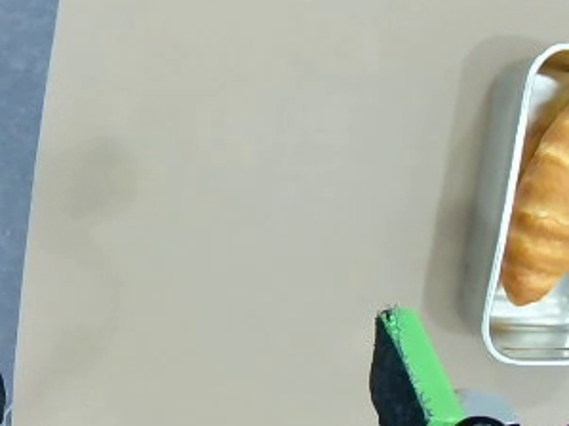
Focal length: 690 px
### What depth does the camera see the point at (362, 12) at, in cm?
38.4 cm.

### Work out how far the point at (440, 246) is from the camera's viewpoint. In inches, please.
16.6 in.

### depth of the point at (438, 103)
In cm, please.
40.4 cm.

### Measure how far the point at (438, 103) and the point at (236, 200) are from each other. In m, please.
0.134 m.

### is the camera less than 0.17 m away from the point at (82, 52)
No.

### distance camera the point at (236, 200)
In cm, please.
38.8 cm.

